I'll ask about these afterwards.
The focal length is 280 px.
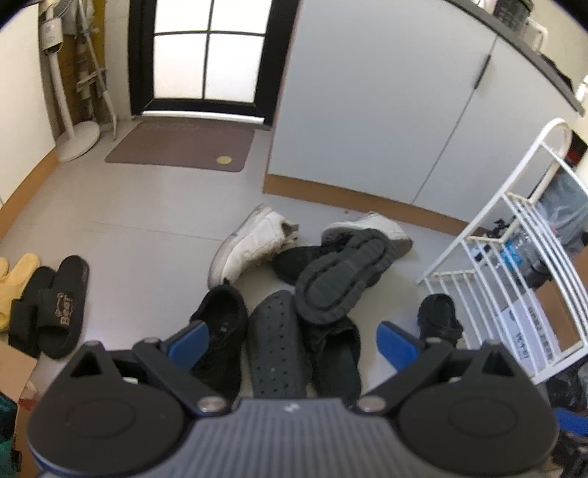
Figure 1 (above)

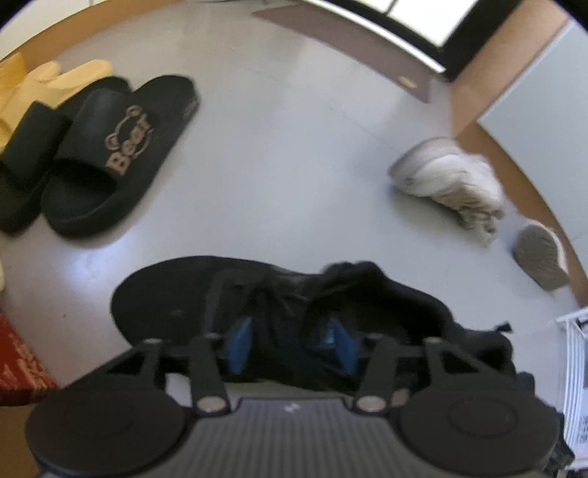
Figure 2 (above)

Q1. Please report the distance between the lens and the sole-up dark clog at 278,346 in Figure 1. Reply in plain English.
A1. Approximately 47 cm.

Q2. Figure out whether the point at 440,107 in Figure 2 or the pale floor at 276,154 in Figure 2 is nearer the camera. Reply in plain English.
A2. The pale floor at 276,154 in Figure 2 is the nearer one.

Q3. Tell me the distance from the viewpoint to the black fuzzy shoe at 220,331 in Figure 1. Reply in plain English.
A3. The camera is 48 cm from the black fuzzy shoe at 220,331 in Figure 1.

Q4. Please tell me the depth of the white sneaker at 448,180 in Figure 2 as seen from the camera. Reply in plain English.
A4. 34 cm from the camera.

